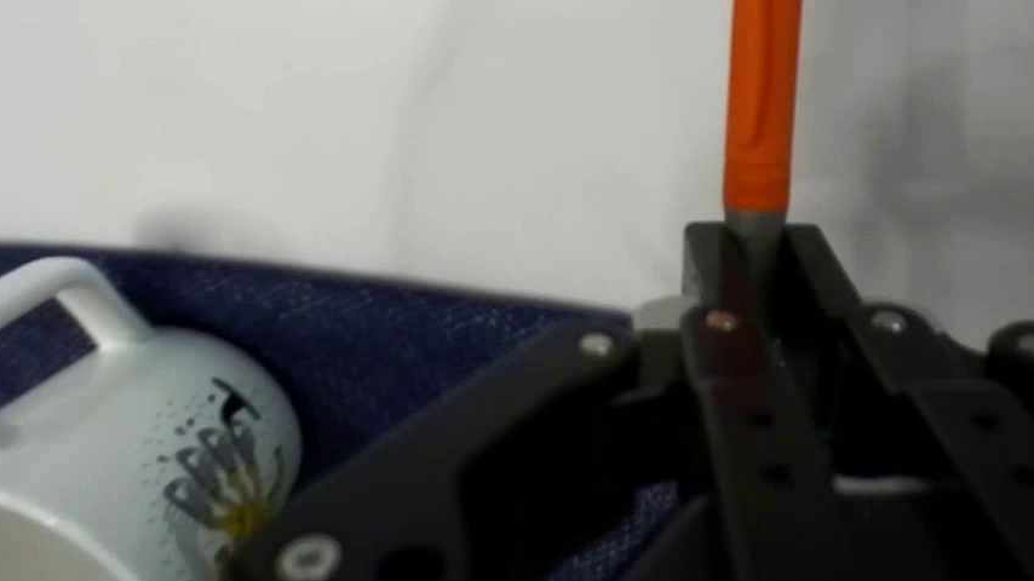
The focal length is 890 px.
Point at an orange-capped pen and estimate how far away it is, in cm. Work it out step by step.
Position in the image: (764, 38)
Opposite edges: (730, 65), (796, 68)
Size in the image = √((796 - 730)² + (68 - 65)²) = 66 px
True size ≈ 1.1 cm
Distance from the camera = focal length × true size / size in the image = 890 × 1.1 / 66 = 14.8 cm
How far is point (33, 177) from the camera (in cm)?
26.8
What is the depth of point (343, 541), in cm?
8.5
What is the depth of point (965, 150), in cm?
22.3
